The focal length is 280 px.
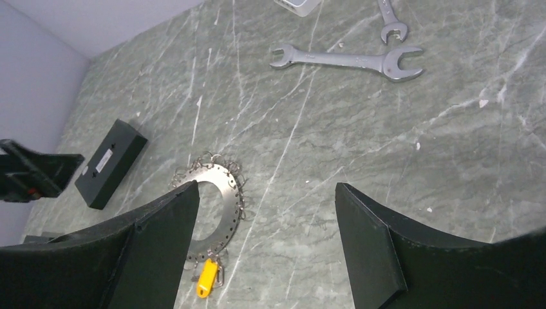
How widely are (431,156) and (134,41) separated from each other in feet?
2.500

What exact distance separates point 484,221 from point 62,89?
996 mm

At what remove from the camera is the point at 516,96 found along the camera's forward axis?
0.268 m

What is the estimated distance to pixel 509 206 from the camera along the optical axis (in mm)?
240

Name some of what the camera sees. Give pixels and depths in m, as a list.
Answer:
- small silver keys (225, 183): 0.400 m
- yellow-headed key (205, 278): 0.352 m

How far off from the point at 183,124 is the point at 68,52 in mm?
602

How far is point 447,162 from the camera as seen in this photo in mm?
276

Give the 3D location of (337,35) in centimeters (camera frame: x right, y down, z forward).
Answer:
(8.6, -17.1, 40.5)

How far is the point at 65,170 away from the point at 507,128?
0.574 m

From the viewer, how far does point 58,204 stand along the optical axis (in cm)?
61.3

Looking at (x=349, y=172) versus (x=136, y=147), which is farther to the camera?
(x=136, y=147)

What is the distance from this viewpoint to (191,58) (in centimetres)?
56.9

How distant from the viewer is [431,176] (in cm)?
27.8

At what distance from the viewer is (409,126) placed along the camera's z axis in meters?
0.306

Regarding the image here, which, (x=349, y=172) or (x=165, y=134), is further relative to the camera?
(x=165, y=134)

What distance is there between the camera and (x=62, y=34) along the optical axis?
777 millimetres

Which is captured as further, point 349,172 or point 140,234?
point 349,172

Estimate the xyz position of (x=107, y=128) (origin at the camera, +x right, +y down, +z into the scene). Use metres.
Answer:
(-0.387, -0.056, 0.631)
